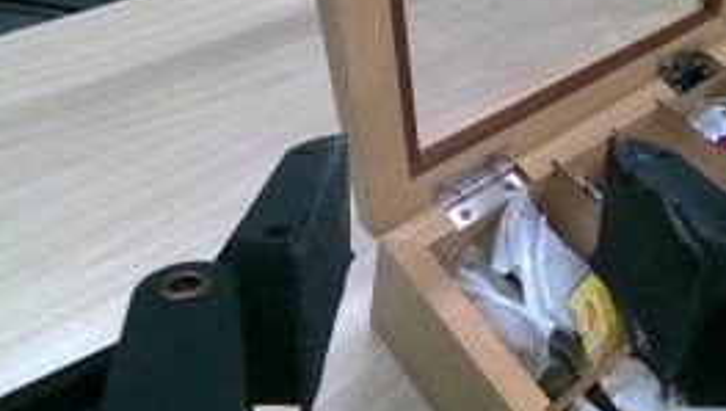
<question>camera to the spot at pixel (296, 395) longer than camera to the spot at pixel (67, 351)? (Y/N)</question>
<answer>N</answer>
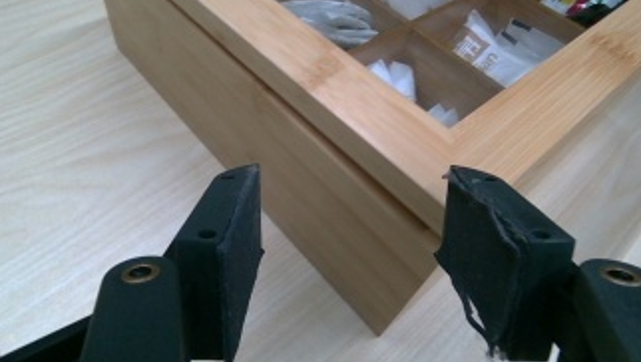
<question>camera to the spot at pixel (275, 203) longer than camera to the spot at pixel (235, 176)? (Y/N)</question>
<answer>Y</answer>
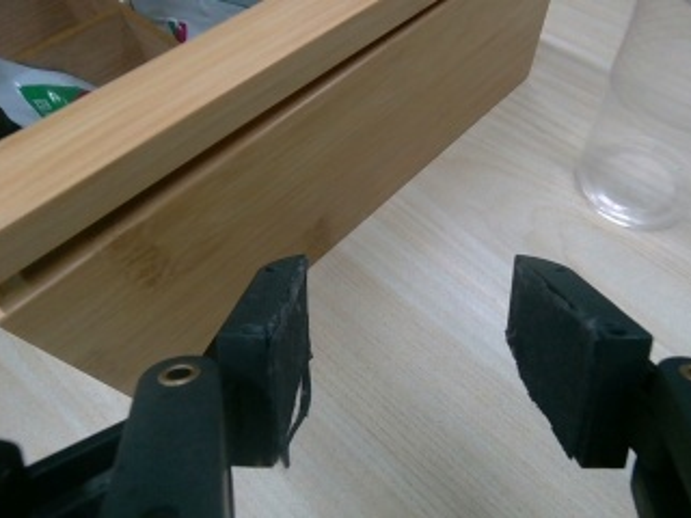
<question>camera to the spot at pixel (601, 497) longer than camera to the spot at pixel (160, 100)? (Y/N)</question>
<answer>Y</answer>
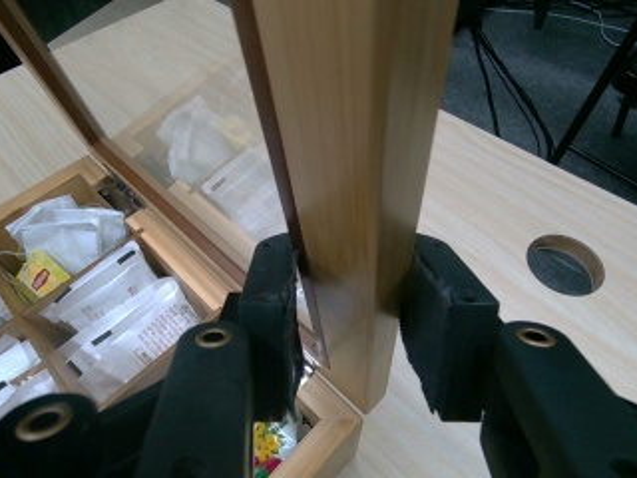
<question>camera to the spot at pixel (558, 98) longer than camera to the spot at pixel (432, 437)? (Y/N)</question>
<answer>Y</answer>
